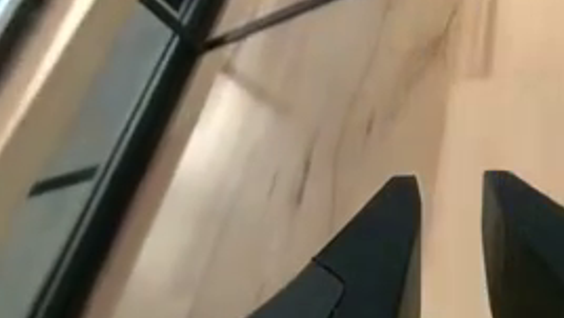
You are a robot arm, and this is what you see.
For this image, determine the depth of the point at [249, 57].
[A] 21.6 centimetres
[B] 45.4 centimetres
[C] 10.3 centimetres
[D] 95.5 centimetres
[B]

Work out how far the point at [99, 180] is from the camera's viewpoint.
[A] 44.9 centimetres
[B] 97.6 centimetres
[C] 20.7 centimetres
[A]

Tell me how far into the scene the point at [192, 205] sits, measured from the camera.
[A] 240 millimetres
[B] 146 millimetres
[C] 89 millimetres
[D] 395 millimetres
[D]

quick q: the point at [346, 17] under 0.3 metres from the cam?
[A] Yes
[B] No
[B]

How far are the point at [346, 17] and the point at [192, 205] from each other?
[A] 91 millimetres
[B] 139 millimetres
[B]

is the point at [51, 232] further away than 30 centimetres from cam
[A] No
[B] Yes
[B]

